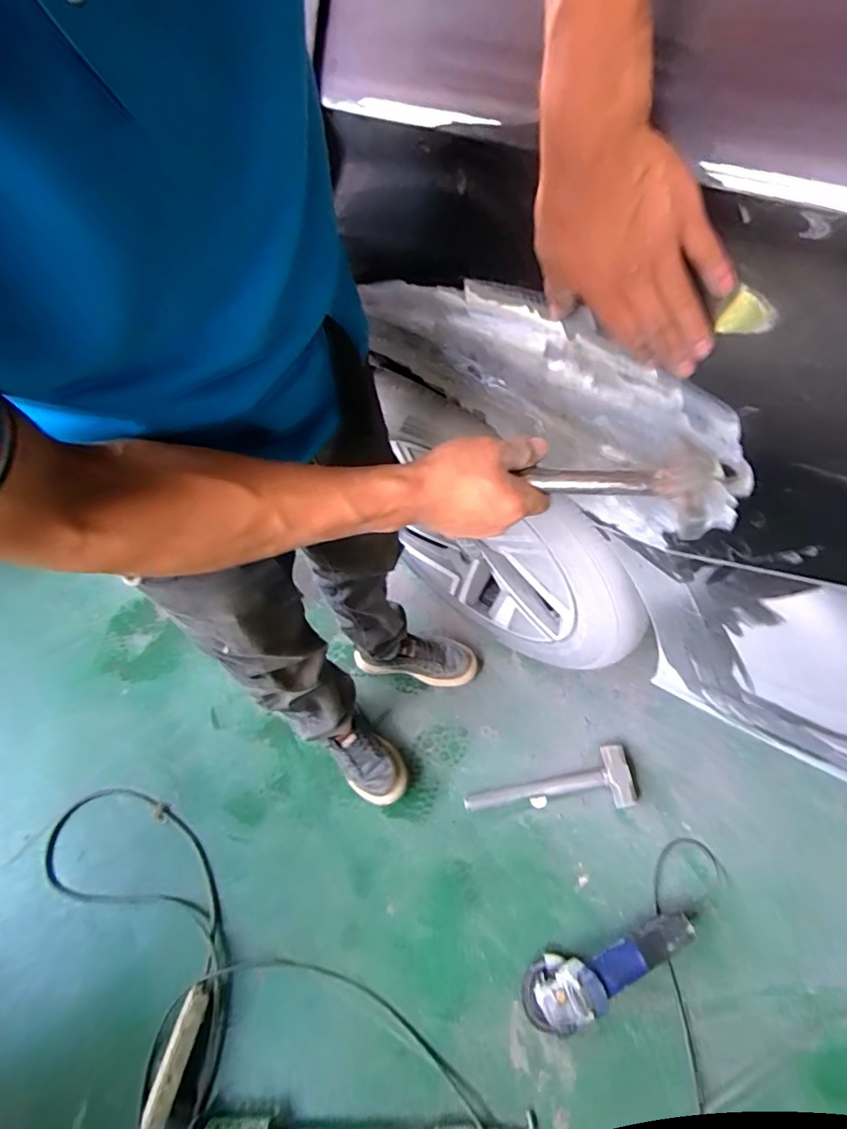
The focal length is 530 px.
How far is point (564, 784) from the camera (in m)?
0.955
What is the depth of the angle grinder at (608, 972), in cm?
84.8
